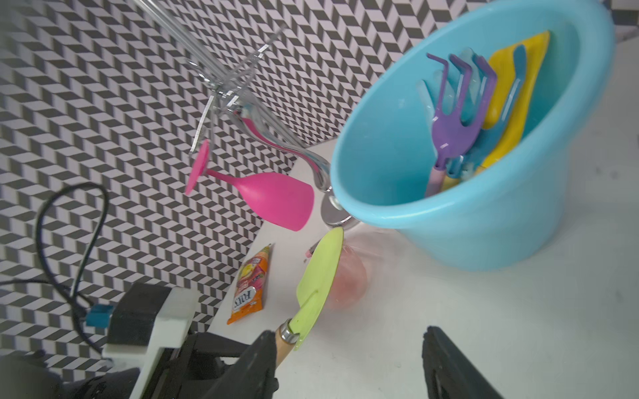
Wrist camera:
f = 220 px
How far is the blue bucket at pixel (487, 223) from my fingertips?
5.3 inches

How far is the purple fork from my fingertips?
8.6 inches

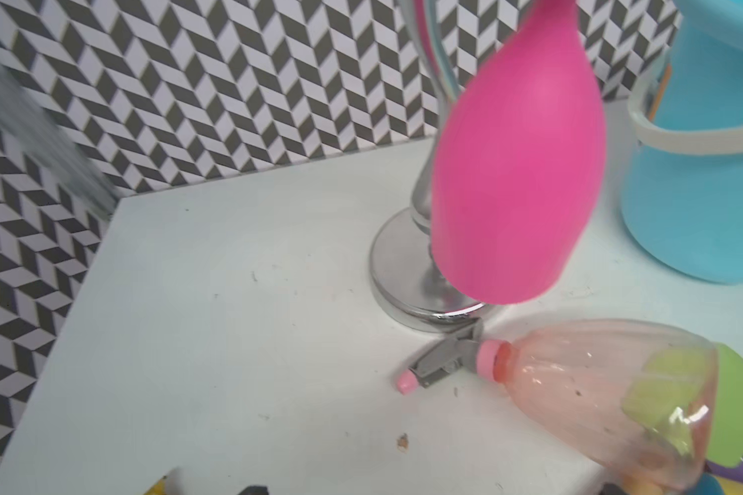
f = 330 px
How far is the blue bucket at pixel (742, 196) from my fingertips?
11.6 inches

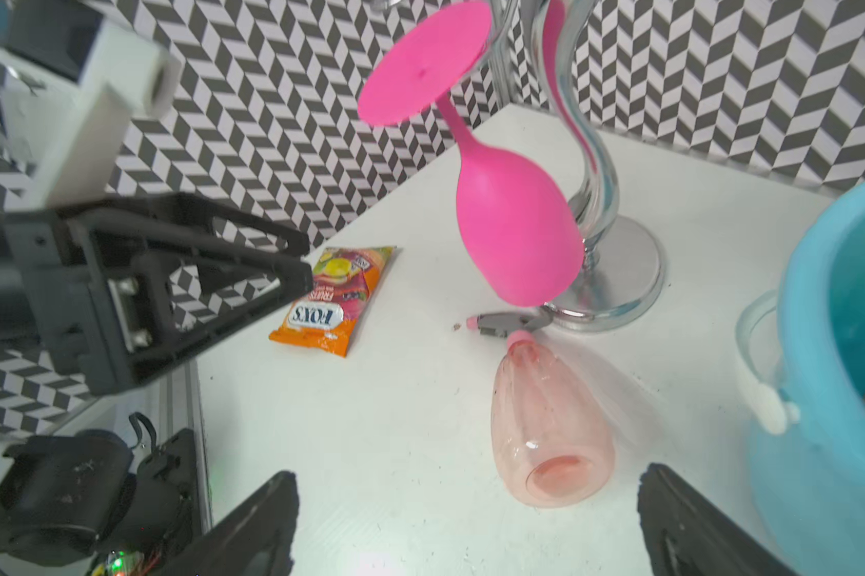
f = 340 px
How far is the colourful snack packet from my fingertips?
15.3 inches

